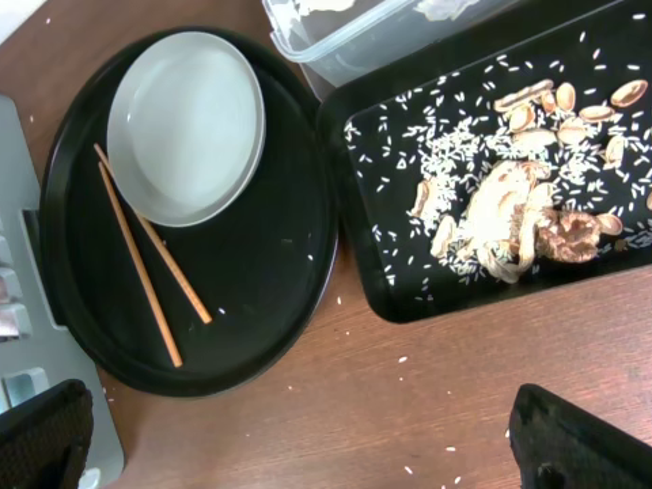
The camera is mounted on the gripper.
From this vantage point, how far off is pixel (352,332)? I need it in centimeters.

About 37.8 centimeters.

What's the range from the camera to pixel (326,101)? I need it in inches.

About 13.8 inches.

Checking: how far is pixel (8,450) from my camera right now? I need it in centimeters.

About 6.6 centimeters.

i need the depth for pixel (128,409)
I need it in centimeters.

About 46.4 centimeters.

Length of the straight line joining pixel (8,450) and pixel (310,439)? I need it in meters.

About 0.354 meters.

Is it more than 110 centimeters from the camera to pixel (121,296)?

No.

